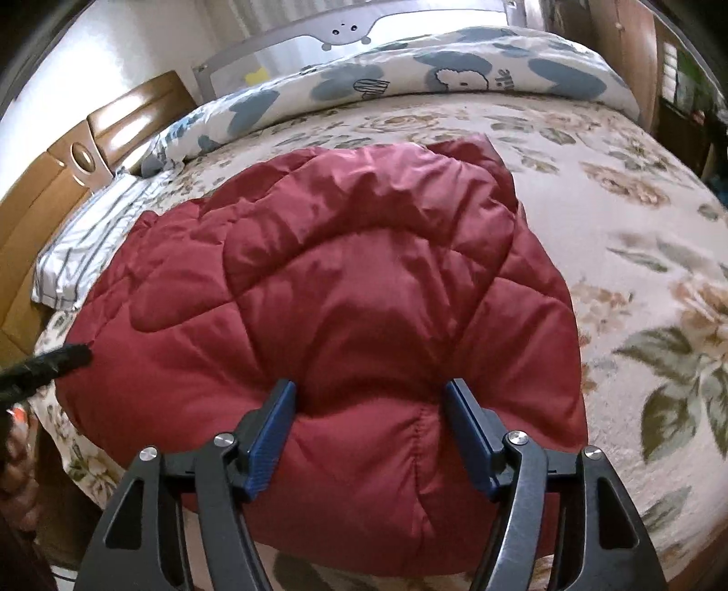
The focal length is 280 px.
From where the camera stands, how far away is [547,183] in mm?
286

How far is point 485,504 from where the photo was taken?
79mm

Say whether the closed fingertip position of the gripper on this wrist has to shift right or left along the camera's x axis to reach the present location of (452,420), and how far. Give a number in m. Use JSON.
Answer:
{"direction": "right", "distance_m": 0.030}

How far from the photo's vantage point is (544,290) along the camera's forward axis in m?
0.120

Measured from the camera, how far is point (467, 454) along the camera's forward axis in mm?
81

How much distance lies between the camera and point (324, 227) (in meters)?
0.147

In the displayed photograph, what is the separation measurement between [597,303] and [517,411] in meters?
0.153

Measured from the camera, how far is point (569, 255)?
210 millimetres

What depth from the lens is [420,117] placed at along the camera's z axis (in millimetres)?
493

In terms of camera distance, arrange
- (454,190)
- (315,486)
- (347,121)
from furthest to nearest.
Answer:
(347,121)
(454,190)
(315,486)

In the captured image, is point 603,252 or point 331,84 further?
point 331,84

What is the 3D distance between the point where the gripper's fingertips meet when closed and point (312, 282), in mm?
58

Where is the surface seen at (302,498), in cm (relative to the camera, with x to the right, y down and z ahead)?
(-2.5, 7.0, 8.6)

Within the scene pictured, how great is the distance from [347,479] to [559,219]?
0.310m

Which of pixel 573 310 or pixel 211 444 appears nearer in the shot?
pixel 211 444

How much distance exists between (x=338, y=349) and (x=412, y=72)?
85.1 centimetres

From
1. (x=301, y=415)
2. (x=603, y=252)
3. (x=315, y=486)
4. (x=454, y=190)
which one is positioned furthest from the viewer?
(x=603, y=252)

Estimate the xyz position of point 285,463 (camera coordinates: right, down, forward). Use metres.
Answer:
(-0.033, 0.060, 0.095)

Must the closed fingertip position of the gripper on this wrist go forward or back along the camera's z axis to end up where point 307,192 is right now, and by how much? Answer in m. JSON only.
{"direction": "forward", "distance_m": 0.032}

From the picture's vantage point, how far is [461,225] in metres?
0.142

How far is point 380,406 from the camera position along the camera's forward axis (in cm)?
11.0

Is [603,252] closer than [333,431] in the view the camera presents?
No

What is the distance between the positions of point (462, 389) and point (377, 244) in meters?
0.081

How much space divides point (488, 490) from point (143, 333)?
0.618 feet

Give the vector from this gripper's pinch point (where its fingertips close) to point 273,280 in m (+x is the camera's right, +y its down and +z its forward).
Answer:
(-0.050, -0.052, 0.007)

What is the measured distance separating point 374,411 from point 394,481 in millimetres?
30

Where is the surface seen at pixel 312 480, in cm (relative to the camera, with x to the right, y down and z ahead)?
(-2.1, 6.4, 9.0)
